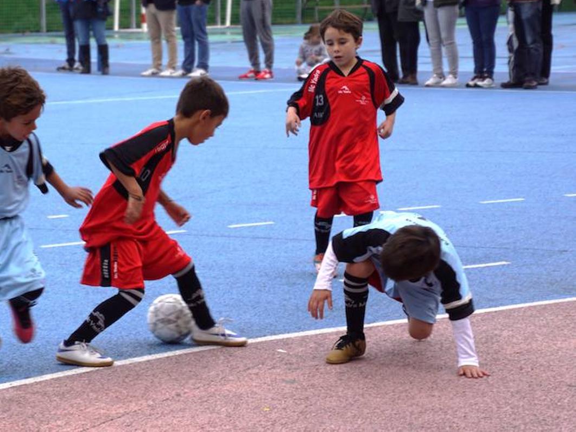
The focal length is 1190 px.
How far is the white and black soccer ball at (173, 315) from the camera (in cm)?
552.7
